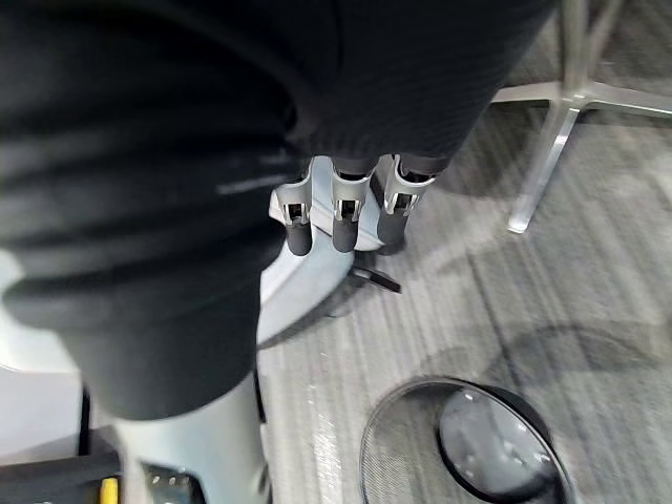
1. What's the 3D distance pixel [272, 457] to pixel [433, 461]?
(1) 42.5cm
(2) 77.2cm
(1) 42.5cm
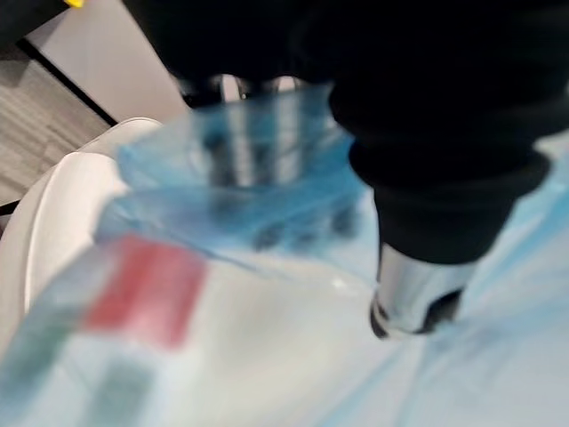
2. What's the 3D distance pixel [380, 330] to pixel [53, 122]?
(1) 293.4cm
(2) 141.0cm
(2) 141.0cm
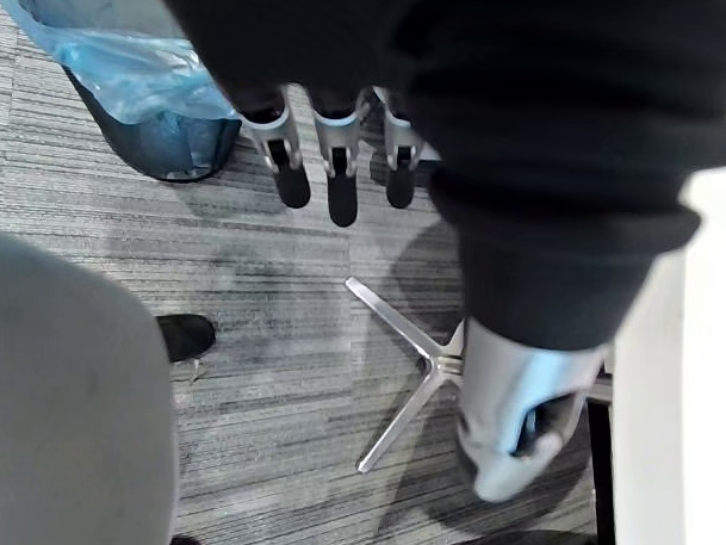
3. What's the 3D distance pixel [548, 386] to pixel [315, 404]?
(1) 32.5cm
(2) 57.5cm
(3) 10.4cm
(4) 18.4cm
(2) 57.5cm
